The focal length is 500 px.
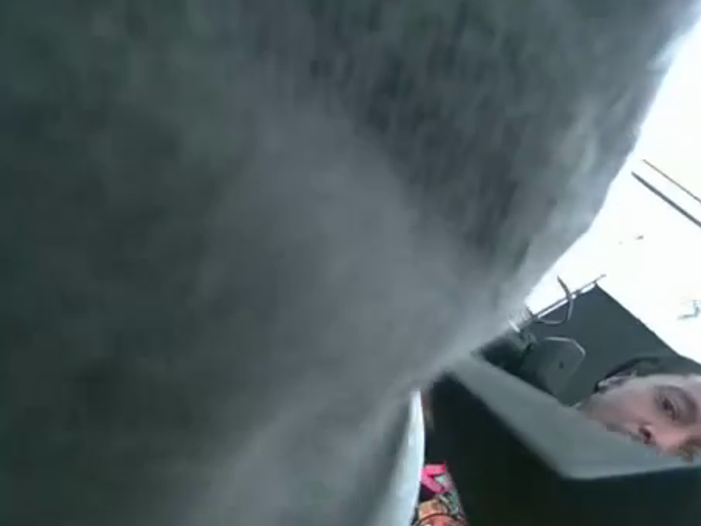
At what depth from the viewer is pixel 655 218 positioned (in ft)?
6.652

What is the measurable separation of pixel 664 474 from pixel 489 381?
0.039m

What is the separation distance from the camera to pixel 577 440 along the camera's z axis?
65 millimetres

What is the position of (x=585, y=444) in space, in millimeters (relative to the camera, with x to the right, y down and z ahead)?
(29, 23, 64)

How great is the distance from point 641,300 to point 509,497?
2.125 metres

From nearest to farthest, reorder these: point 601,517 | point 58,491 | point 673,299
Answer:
point 58,491 < point 601,517 < point 673,299

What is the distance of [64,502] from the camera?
3.4 cm

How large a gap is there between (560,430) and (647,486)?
1.9 centimetres

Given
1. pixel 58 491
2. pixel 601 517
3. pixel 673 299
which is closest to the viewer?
pixel 58 491

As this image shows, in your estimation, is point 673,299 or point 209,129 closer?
point 209,129

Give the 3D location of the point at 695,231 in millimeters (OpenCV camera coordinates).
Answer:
(1298, -119, 1977)

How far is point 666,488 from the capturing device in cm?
4.7

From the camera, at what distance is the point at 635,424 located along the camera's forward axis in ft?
2.224

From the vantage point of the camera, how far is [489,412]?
0.263 feet

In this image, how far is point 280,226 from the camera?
5.0cm

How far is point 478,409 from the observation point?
0.084 meters

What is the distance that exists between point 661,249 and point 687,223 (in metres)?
0.146

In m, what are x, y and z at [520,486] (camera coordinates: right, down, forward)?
(0.024, 0.032, 0.072)

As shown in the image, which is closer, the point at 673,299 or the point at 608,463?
the point at 608,463

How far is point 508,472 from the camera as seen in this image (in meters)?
0.076

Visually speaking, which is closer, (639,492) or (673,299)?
(639,492)

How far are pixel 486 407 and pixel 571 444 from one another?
1.8cm

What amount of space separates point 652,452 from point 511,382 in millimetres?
23
